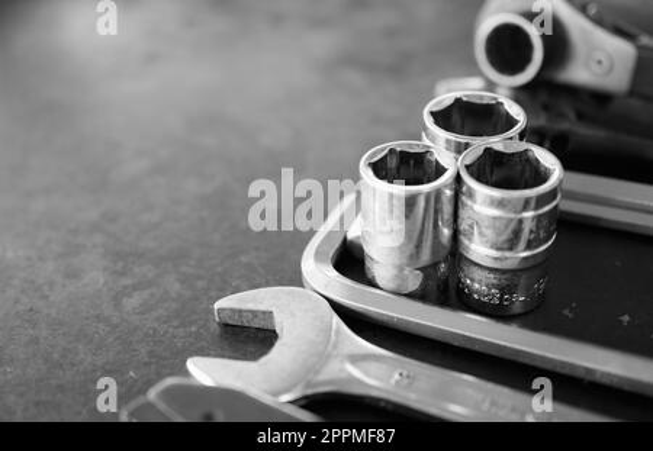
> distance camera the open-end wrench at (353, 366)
289mm
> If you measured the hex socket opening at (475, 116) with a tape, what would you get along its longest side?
24mm
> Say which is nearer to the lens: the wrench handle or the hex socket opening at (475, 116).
the wrench handle
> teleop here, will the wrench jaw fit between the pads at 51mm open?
yes
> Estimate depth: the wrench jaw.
293mm
